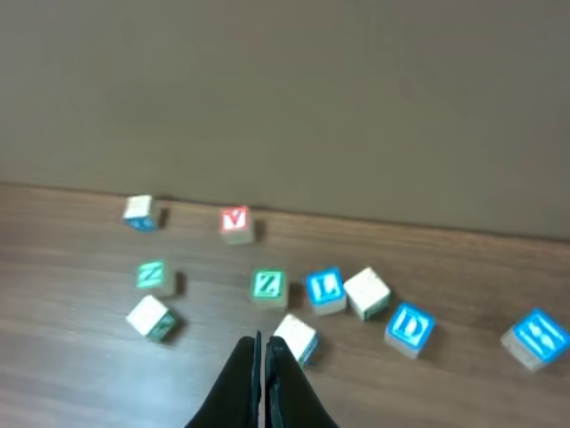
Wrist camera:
- Depth of the plain pale wooden cube seen at (x=296, y=337) from the viewer?
A. 13.2in
B. 7.4in
- A
- Depth of the plain grey wall seen at (x=266, y=95) from the viewer?
A. 18.3in
B. 27.2in
C. 40.6in
D. 12.2in
- D
- Depth of point (x=352, y=127) from the viewer?
A. 7.4in
B. 4.3in
C. 12.6in
- C
- Depth of point (x=211, y=85) from the viewer?
A. 19.4in
B. 7.9in
C. 30.4in
D. 12.4in
- D
- Depth of point (x=214, y=121) from the viewer?
A. 13.9in
B. 5.0in
C. 8.4in
- A
- Depth of point (x=95, y=220) from the viewer?
A. 19.3in
B. 35.3in
- A
- Of point (x=499, y=46) and point (x=512, y=294), which has the smaller depth?
A. point (x=512, y=294)
B. point (x=499, y=46)
- B
- What's the camera depth reading for point (x=386, y=222)?
A. 16.6in
B. 33.2in
- A
